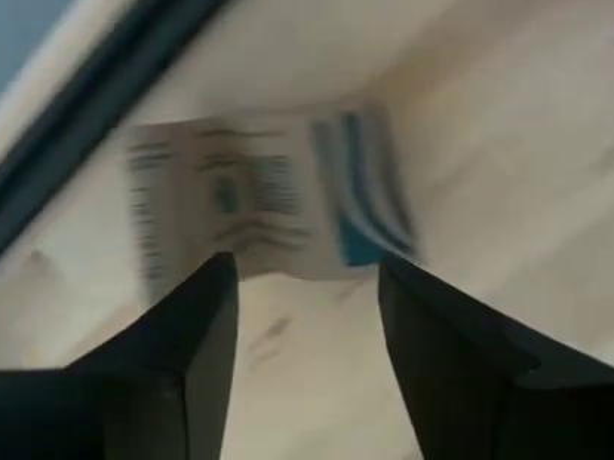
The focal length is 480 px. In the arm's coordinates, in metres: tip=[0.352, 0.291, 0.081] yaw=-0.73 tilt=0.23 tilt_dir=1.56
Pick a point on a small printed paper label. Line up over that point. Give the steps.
Small printed paper label: pixel (261, 208)
Going straight down, the gripper lands at: (327, 229)
Offset right in the image ≈ -0.022 m
Offset up in the image ≈ 0.005 m
Image right, in the arm's axes = (cos(yaw), sin(yaw)) = (cos(-0.73), sin(-0.73)) = (0.745, -0.667)
Image up, in the arm's axes = (-sin(yaw), cos(yaw)) = (0.667, 0.745)
Move = offset right × image right + offset up × image up = -0.022 × (0.745, -0.667) + 0.005 × (0.667, 0.745) = (-0.013, 0.018) m
New position = tip + move = (0.352, 0.291) + (-0.013, 0.018) = (0.339, 0.309) m
Length of the move = √((-0.013)² + 0.018²) = 0.022 m
Lined up to begin with (within 0.02 m)? 0.022 ≥ 0.02, so no
